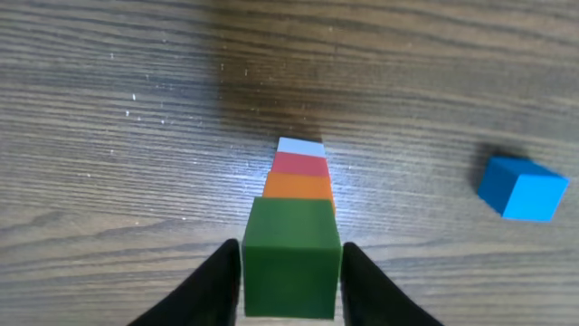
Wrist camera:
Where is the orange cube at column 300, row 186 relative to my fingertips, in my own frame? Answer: 0.4 centimeters right; 1.2 centimeters up; 2.5 centimeters forward
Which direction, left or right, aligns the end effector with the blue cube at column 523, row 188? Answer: right
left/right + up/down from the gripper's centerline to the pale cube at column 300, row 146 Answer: 0.5 centimeters right; 0.6 centimeters up
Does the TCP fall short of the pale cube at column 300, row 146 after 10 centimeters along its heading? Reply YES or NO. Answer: NO
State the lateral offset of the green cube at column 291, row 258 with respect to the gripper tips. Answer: 0.1 centimeters right
